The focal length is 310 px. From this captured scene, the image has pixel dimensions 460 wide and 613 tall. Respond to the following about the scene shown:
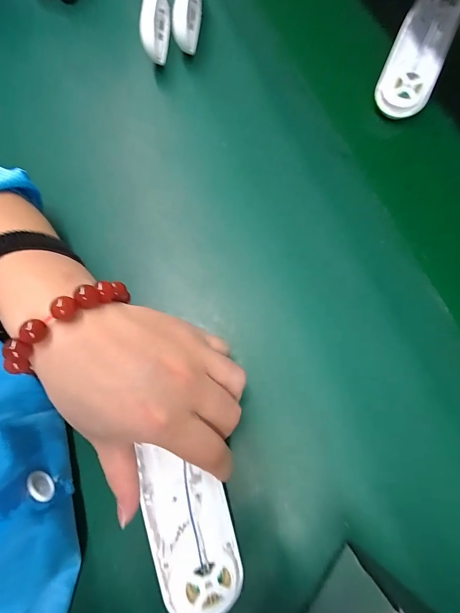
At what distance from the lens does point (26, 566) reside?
0.173 m

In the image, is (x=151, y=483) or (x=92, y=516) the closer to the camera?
(x=151, y=483)

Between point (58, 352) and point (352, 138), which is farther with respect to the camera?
point (352, 138)

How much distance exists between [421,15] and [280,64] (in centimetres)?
15.6

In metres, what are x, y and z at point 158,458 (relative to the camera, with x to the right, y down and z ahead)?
(-0.050, 0.105, 0.217)

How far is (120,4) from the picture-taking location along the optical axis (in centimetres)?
39.4

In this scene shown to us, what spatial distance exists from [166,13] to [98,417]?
476mm

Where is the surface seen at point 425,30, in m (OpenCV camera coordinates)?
(0.210, -0.296, 0.323)

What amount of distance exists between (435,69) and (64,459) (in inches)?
20.17

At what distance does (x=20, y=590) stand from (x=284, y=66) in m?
0.530

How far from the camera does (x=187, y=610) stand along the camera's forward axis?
20.0 cm

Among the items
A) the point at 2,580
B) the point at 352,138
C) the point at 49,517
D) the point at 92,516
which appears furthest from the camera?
the point at 352,138

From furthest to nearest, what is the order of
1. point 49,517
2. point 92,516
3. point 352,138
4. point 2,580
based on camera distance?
point 352,138 → point 92,516 → point 49,517 → point 2,580

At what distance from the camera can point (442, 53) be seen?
33.1cm

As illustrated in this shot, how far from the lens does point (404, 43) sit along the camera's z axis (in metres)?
0.339

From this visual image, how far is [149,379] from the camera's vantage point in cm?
17.2

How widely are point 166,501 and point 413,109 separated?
1.443 feet

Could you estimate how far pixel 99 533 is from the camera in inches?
9.28

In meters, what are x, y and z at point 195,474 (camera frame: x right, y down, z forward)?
(-0.025, 0.118, 0.222)

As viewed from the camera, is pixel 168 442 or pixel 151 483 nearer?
pixel 168 442

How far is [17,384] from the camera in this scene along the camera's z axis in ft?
0.671

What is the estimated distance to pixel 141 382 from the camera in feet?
0.558

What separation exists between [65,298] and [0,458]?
0.097m
